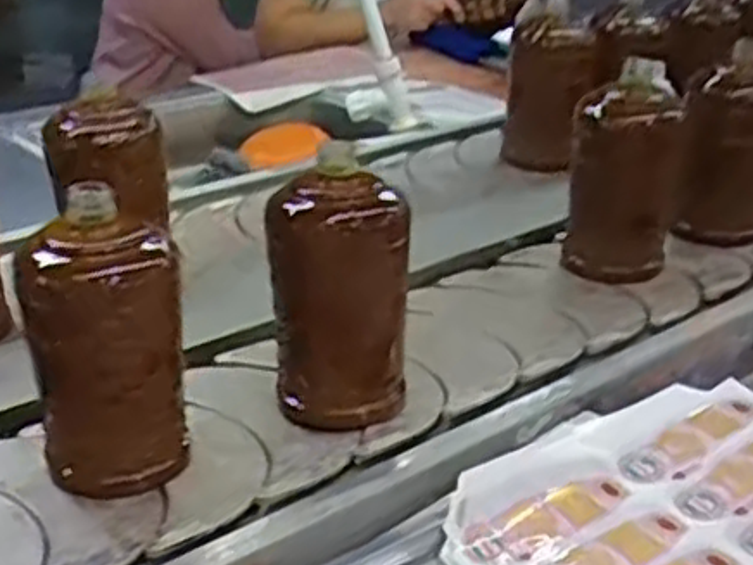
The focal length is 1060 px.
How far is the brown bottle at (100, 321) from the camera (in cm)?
63.7
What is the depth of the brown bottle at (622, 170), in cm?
101.7
